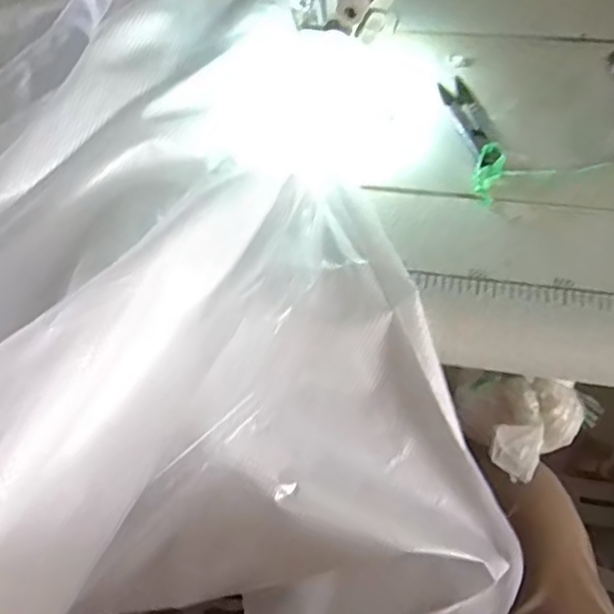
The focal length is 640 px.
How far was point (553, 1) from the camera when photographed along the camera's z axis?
1.703ft

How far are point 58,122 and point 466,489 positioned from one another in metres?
0.340

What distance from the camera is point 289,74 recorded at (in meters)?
0.458

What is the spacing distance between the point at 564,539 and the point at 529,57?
36.8 cm

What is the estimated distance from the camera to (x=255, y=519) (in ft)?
1.090

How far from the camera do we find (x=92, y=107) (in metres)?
0.411

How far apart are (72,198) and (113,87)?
8.3cm

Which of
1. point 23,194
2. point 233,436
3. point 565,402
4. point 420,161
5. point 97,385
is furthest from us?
point 565,402

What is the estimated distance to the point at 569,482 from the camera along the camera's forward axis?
2.978 ft

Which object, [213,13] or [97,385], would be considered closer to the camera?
[97,385]

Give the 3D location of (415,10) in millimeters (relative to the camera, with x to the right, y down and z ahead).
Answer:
(89, -244, 528)

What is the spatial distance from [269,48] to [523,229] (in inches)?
8.83

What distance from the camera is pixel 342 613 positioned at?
0.378 meters

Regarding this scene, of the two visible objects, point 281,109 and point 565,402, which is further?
point 565,402

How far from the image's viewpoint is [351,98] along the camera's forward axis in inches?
18.12

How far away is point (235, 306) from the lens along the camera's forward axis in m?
0.351

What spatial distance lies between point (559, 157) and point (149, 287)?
0.285 metres

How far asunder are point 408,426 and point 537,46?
317 mm

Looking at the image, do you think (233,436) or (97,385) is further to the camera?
(233,436)

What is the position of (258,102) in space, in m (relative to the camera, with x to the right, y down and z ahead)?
(-0.033, -0.140, 0.438)

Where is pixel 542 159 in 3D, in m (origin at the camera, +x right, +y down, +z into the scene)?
(0.158, -0.099, 0.429)

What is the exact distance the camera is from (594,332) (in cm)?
36.5

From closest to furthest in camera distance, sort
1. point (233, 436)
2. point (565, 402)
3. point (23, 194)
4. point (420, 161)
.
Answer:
1. point (233, 436)
2. point (23, 194)
3. point (420, 161)
4. point (565, 402)
